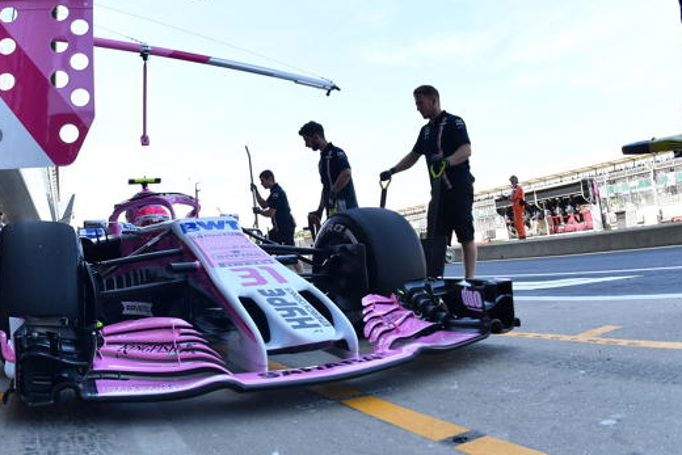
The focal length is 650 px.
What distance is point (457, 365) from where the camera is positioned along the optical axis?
309cm

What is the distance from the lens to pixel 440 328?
3268 mm

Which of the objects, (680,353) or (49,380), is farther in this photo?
(680,353)

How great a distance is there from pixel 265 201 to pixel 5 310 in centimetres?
747

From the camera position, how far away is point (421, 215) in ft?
87.5

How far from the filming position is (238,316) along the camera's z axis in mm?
2757

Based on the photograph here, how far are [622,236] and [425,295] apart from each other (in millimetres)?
12444

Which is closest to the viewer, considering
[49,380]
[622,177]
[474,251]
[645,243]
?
[49,380]

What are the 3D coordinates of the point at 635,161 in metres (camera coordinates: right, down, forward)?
(7.98, -1.84, 19.68)

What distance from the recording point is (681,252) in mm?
9813

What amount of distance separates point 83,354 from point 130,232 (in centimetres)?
182

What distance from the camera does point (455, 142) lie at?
5.02 metres

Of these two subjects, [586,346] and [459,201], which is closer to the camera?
[586,346]

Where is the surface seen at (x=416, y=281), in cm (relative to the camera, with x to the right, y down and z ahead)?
(39, 29, 365)

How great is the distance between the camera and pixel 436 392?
2589mm

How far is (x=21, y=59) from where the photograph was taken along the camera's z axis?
10.7 feet

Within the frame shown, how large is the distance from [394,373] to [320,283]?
1.04 meters

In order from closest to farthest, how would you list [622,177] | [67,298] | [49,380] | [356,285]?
1. [49,380]
2. [67,298]
3. [356,285]
4. [622,177]

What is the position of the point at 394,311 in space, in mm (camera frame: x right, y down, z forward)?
(248, 416, 3334)

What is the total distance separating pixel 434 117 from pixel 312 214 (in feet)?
13.8

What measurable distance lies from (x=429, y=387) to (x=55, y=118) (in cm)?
223

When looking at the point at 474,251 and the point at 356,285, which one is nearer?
the point at 356,285

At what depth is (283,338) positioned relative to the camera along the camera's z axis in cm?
274
